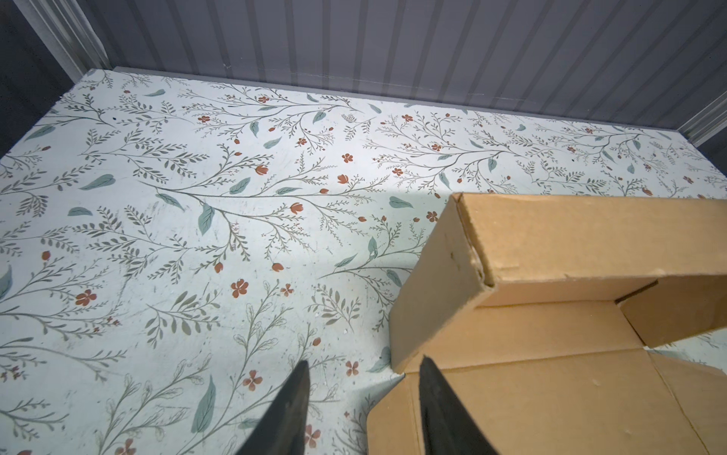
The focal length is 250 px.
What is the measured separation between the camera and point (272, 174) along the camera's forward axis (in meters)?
0.33

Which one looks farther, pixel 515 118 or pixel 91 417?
pixel 515 118

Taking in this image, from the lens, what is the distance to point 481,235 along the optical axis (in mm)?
120

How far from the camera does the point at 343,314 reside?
0.25 meters

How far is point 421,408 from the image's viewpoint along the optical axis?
8.8 cm

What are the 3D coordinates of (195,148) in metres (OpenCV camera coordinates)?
(-0.223, -0.098, 0.337)

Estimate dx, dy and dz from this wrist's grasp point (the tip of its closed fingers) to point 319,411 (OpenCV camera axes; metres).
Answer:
(-0.035, 0.089, 0.113)

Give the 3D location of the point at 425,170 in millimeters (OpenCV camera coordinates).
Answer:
(90, -79, 376)

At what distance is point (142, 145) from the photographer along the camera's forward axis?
32.7cm

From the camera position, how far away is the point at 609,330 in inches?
10.98

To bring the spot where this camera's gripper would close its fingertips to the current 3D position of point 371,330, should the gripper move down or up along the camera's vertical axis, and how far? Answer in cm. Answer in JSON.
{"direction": "down", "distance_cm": 4.2}

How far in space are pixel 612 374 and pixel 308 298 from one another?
311 mm

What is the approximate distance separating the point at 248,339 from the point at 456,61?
0.51m

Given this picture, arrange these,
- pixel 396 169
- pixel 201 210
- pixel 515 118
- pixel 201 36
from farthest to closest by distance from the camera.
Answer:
pixel 515 118 → pixel 201 36 → pixel 396 169 → pixel 201 210

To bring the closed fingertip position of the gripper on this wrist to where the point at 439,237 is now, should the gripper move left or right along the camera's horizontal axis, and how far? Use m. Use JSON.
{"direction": "right", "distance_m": 0.045}

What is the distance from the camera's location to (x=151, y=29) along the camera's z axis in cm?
40.1

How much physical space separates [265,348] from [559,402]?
270mm

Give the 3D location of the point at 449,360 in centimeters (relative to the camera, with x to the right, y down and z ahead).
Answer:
(8.0, 11.6, 23.7)

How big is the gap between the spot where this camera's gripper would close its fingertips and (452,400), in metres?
0.03

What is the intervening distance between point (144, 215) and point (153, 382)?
0.538 ft

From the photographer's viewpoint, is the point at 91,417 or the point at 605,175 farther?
the point at 605,175

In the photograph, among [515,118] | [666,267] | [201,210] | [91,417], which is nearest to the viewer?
[666,267]

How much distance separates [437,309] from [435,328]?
0.43 inches

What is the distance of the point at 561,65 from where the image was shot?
1.536 ft

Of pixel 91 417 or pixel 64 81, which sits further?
pixel 64 81

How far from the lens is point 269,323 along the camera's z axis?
0.777 ft

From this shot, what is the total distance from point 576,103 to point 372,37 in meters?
0.45
